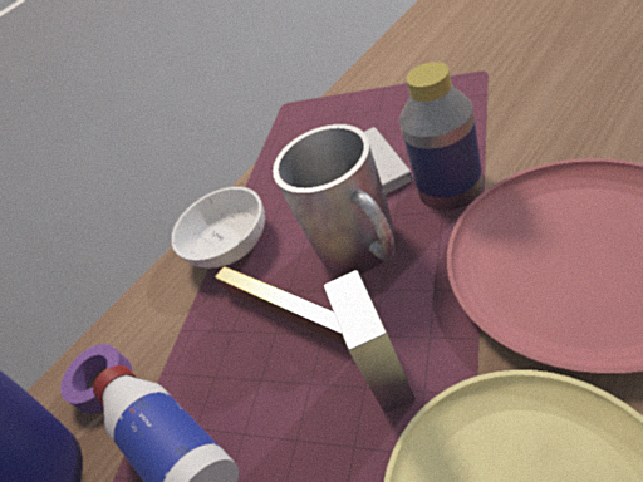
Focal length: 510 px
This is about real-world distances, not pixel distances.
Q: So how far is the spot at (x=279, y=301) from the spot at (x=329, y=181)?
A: 4.3 inches
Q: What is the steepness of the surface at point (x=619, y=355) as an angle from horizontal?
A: 22 degrees
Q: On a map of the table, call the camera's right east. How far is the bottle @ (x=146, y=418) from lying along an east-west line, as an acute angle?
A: 43 degrees
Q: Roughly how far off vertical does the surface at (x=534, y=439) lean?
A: 90 degrees
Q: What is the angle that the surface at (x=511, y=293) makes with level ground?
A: 0 degrees
